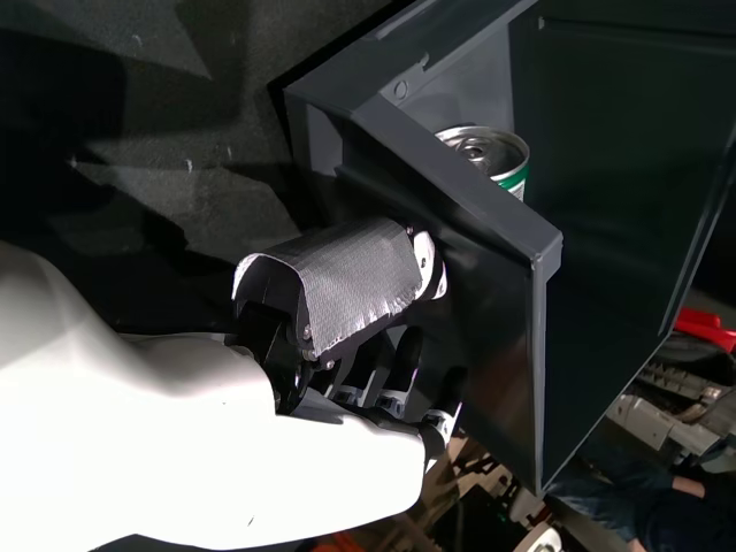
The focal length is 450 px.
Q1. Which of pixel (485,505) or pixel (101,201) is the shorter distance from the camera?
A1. Pixel (101,201)

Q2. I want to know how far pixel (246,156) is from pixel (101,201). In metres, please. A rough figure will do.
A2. 0.05 meters

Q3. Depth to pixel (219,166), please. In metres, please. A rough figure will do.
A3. 0.17 meters

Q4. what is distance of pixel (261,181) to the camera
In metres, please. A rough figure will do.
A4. 0.18 meters

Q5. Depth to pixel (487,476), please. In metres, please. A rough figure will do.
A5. 2.93 meters

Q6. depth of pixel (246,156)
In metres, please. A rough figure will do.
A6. 0.17 meters

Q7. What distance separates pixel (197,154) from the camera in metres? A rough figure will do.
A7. 0.16 meters

